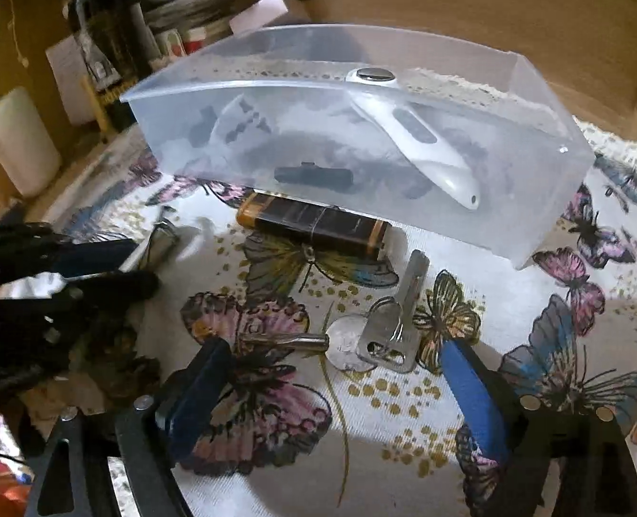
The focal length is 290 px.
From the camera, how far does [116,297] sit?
0.117m

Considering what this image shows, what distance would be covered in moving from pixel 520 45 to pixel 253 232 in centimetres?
35.4

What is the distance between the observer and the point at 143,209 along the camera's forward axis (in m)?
0.178

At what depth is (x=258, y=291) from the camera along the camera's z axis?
5.32 inches

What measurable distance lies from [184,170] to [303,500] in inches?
8.08

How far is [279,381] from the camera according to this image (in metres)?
0.109

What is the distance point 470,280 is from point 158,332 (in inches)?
6.04

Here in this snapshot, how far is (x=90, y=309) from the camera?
10.4cm

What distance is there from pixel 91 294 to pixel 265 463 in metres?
0.105

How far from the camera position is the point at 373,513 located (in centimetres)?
7.4

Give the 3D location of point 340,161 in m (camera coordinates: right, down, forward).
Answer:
(0.010, -0.045, 0.132)

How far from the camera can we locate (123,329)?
0.125 m

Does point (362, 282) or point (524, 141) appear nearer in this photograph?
point (524, 141)

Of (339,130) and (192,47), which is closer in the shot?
(339,130)

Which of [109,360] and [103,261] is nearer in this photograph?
[109,360]

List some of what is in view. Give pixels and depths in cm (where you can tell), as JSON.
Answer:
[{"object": "butterfly tablecloth", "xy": [557, 378], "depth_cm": 9.1}, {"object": "clear plastic bin", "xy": [552, 179]}]

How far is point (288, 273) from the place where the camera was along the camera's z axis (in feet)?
0.455

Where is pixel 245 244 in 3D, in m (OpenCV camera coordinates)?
(-0.038, -0.007, 0.151)
